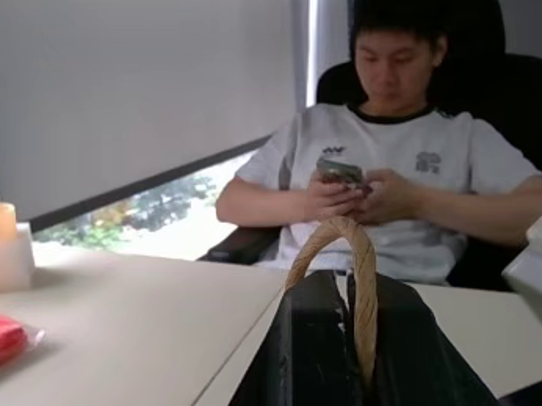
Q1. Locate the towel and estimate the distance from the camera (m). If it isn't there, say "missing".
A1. missing

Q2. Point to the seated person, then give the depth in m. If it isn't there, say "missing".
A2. (397, 149), 1.208 m

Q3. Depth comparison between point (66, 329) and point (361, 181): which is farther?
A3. point (361, 181)

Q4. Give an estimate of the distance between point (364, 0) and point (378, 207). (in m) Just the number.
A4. 0.380

